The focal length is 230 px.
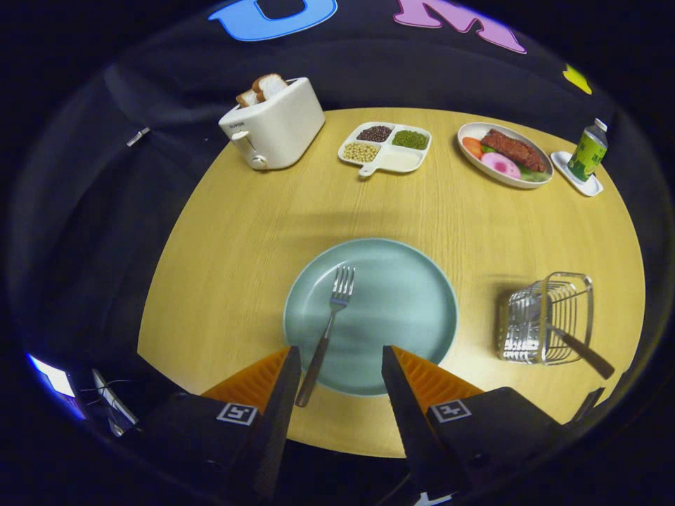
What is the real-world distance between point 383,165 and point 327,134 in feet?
0.683

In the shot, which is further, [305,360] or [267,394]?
[305,360]

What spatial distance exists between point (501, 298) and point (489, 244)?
0.286 ft

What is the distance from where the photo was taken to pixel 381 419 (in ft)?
0.668

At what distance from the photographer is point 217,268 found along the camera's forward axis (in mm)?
361

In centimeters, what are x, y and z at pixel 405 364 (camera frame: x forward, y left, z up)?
(11.2, -3.8, -7.2)

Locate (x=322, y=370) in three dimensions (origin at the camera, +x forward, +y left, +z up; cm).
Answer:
(24.2, 1.9, -16.1)

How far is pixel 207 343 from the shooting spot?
30.2 centimetres

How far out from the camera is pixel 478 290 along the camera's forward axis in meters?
0.246

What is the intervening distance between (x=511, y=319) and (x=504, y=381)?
95 mm

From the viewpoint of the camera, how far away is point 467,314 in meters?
0.237

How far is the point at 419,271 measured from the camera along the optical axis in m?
0.268

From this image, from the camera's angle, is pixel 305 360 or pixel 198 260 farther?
pixel 198 260

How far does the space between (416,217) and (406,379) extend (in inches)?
10.52

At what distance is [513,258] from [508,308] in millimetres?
88

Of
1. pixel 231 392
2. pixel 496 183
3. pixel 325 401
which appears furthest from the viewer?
pixel 496 183

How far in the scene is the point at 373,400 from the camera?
0.219 meters

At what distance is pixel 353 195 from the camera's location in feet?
1.184

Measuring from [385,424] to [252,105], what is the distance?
1.991ft

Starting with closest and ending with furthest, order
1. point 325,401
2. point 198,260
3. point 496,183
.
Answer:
1. point 325,401
2. point 496,183
3. point 198,260

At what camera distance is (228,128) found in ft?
1.061

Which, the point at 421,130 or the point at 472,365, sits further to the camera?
the point at 421,130

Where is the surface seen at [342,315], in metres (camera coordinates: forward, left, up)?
(0.272, -0.006, -0.088)
